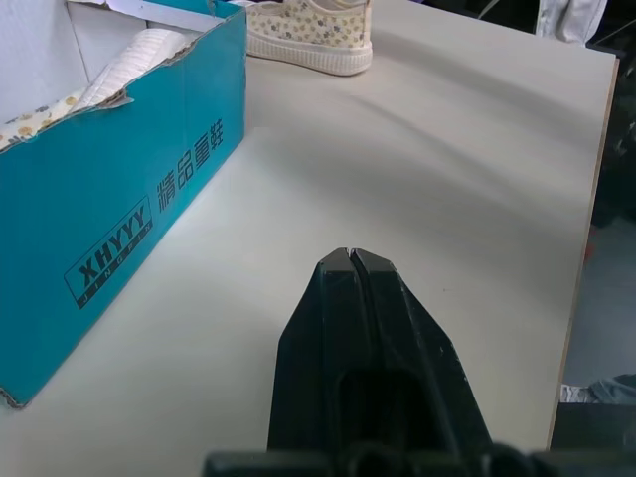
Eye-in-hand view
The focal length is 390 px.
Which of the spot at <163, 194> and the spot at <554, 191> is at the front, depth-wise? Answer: the spot at <163, 194>
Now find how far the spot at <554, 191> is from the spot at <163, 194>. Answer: 269 mm
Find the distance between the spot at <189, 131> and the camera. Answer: 206 mm
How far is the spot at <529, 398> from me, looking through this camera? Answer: 168 mm
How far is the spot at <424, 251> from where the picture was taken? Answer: 225 mm
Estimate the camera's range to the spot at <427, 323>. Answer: 68 mm
